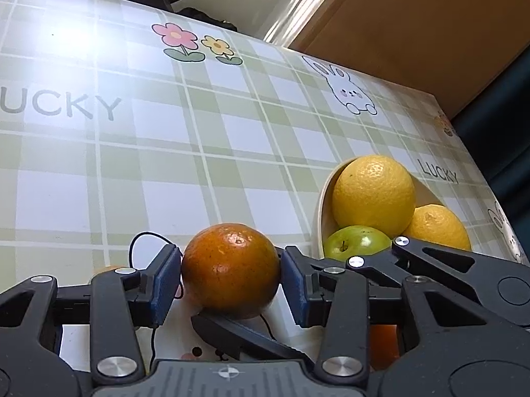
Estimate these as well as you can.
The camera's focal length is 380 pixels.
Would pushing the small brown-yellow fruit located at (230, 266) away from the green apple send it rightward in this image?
No.
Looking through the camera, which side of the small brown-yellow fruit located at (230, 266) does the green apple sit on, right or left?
Right.
